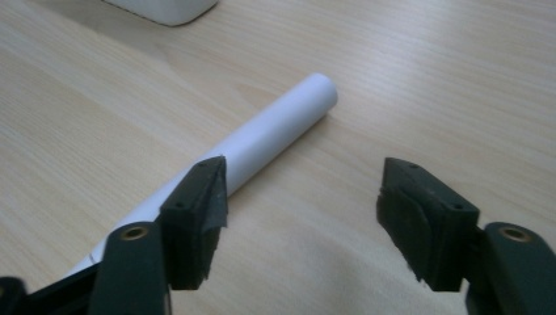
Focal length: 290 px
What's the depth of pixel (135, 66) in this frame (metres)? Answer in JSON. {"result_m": 0.215}
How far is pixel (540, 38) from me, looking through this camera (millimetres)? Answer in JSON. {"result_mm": 232}
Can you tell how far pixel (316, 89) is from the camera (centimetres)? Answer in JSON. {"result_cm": 16.7}
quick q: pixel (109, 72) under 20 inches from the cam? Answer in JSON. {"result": true}
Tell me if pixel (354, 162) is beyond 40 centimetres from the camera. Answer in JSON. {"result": false}
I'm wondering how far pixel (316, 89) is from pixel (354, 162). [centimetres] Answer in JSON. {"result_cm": 4.8}
